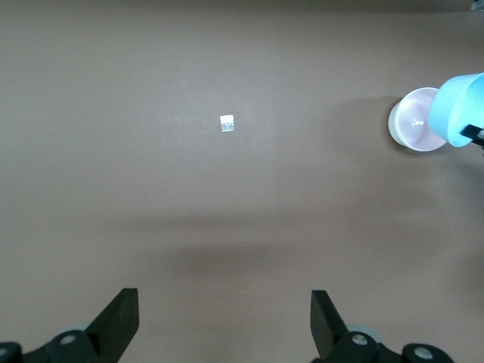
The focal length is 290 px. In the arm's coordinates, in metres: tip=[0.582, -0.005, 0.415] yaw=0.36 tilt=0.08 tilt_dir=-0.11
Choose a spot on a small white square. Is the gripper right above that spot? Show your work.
Small white square: pixel (228, 125)
Where the gripper would land: (224, 190)
Offset right in the image ≈ 0.009 m
Offset up in the image ≈ 0.127 m
Image right, in the arm's axes = (cos(yaw), sin(yaw)) = (cos(0.36), sin(0.36)) = (0.936, 0.352)
Image up, in the arm's axes = (-sin(yaw), cos(yaw)) = (-0.352, 0.936)
Move = offset right × image right + offset up × image up = 0.009 × (0.936, 0.352) + 0.127 × (-0.352, 0.936) = (-0.036, 0.122) m
New position = tip + move = (0.582, -0.005) + (-0.036, 0.122) = (0.546, 0.117) m
Length of the move = √((-0.036)² + 0.122²) = 0.127 m
Lined up (within 0.02 m)? 0.127 ≥ 0.02, so no
